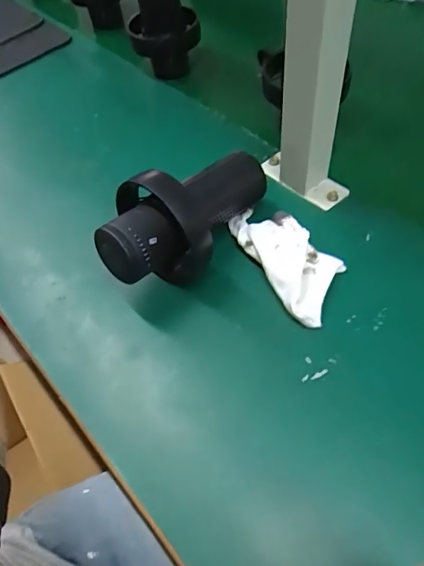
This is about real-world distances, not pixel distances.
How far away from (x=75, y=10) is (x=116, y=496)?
73.4 cm

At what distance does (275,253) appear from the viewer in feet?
1.318

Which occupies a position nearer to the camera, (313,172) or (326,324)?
(326,324)

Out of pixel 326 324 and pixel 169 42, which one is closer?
pixel 326 324

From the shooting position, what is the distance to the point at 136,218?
1.180 feet

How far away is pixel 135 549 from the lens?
0.388 m

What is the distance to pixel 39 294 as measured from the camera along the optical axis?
43.0cm

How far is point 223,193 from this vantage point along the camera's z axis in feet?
1.331

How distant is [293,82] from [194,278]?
0.196m

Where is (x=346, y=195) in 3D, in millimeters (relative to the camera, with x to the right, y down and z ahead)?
(140, -91, 458)

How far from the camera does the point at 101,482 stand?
44.4cm

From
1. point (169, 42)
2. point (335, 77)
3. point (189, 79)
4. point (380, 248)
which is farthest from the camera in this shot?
point (189, 79)

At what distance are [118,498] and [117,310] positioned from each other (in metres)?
0.181

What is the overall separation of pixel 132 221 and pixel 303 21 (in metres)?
0.203

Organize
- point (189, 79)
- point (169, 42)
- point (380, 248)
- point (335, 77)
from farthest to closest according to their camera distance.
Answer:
point (189, 79)
point (169, 42)
point (380, 248)
point (335, 77)

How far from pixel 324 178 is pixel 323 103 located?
0.098 metres

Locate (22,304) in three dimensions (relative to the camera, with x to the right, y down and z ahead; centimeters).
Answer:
(-18.0, 2.1, 41.7)

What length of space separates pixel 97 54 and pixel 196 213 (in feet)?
1.398

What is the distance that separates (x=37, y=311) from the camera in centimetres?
41.3

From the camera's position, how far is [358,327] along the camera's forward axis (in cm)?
37.8

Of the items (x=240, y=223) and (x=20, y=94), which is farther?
(x=20, y=94)

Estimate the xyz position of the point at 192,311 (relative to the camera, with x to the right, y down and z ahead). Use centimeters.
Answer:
(-1.8, 2.7, 40.8)

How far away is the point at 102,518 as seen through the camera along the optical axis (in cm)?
40.8
